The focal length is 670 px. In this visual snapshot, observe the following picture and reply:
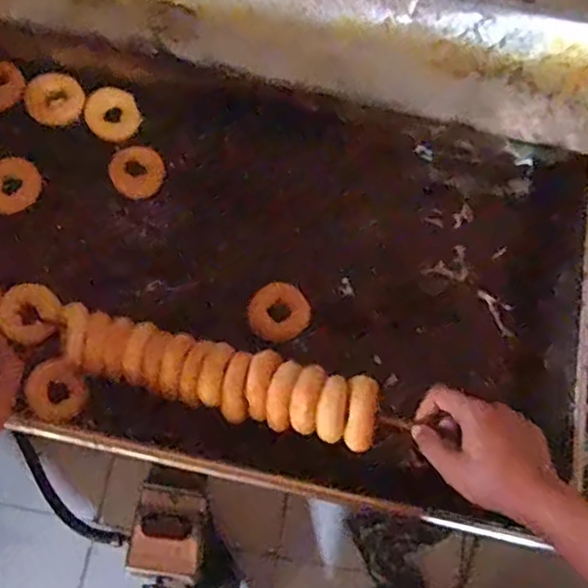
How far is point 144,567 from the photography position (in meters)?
0.83

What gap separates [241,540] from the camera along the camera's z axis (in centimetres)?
145.7

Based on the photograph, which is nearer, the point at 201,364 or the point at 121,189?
the point at 201,364

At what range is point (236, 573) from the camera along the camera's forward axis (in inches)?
56.51

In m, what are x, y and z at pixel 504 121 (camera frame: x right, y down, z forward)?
(0.254, -0.209, 0.825)

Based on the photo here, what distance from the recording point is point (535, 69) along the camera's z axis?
2.649 ft

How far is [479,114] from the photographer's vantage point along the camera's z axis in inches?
32.70

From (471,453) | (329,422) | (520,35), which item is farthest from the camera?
(520,35)

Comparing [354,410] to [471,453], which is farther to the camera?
[354,410]

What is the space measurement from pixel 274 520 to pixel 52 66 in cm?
105.5

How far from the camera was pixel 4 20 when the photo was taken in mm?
802

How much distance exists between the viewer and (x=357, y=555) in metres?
1.47

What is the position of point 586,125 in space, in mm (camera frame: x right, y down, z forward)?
(346, -201, 817)

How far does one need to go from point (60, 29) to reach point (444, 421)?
655 mm

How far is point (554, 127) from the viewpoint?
810 millimetres

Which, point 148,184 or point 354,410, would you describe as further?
point 148,184

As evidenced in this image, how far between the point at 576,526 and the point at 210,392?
1.155 feet

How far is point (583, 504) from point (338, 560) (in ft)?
3.31

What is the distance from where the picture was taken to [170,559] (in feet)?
2.77

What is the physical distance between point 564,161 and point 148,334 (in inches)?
21.09

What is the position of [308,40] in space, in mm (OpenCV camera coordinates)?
(16, -317, 827)

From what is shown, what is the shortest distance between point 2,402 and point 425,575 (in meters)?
1.14

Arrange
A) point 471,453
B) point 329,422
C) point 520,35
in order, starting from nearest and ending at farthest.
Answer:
point 471,453 → point 329,422 → point 520,35
